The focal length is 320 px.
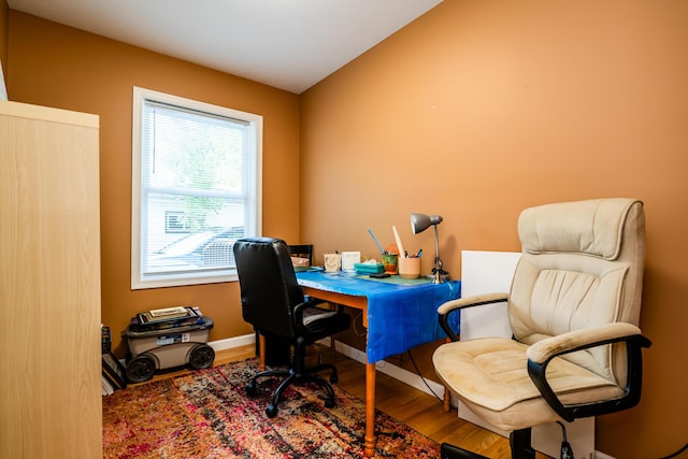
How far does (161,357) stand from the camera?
2484 millimetres

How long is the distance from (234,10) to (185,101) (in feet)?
3.26

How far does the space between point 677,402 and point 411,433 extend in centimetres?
116

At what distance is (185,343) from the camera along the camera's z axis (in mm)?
2578

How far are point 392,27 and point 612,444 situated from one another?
9.22ft

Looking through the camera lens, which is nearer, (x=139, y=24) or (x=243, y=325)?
(x=139, y=24)

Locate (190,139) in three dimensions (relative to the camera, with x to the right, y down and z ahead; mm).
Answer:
(-1404, -828, 2975)

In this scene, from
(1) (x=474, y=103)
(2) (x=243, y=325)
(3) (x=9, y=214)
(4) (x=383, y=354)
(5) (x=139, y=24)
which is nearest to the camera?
(3) (x=9, y=214)

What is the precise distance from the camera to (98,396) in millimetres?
1212

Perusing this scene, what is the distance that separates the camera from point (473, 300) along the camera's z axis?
157 centimetres

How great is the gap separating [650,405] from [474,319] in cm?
78

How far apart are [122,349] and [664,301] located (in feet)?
11.2

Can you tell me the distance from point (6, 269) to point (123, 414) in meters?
1.33

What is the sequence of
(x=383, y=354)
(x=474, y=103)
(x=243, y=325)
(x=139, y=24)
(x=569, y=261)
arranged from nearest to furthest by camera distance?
(x=569, y=261)
(x=383, y=354)
(x=474, y=103)
(x=139, y=24)
(x=243, y=325)

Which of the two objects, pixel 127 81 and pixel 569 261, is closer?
pixel 569 261

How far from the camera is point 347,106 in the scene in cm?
297

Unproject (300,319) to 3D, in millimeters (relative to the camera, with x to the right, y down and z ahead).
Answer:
(-252, 523, 1878)

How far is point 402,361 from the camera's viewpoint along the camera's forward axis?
242cm

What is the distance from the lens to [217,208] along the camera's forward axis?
313cm

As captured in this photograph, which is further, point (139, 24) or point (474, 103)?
point (139, 24)

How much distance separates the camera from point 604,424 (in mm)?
1474

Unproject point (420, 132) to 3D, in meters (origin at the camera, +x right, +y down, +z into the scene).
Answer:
(0.55, -0.69, 2.32)

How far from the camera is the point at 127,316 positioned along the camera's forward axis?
104 inches
